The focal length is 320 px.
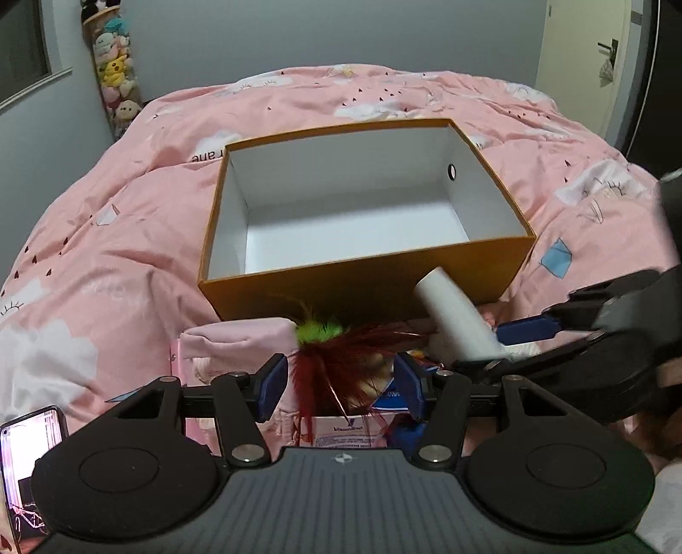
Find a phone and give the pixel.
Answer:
[30, 464]

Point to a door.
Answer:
(597,64)

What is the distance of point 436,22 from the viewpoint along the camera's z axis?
5.138ft

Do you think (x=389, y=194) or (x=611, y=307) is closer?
(x=611, y=307)

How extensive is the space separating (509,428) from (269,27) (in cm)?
226.1

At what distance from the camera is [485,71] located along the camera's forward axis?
1.853 m

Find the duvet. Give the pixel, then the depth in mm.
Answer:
(106, 264), 241 mm

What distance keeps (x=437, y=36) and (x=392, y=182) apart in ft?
6.848

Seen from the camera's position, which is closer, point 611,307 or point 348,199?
point 611,307

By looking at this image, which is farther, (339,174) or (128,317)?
(339,174)

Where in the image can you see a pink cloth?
(239,336)

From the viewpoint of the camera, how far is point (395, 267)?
0.245 meters

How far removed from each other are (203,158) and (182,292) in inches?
14.37

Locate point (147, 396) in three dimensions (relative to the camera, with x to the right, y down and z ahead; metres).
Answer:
(-0.058, 0.033, 0.077)

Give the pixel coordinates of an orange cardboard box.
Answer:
(362,293)

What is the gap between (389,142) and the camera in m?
0.378

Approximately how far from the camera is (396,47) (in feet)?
5.599

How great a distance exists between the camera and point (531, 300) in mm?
276

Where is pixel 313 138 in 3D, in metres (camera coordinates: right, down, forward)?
(-0.036, -0.180, 0.360)

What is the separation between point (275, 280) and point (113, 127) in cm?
229.3

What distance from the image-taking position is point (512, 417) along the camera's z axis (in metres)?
0.067

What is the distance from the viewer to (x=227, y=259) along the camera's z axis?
1.022 feet

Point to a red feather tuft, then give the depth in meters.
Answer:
(341, 353), 0.241 meters
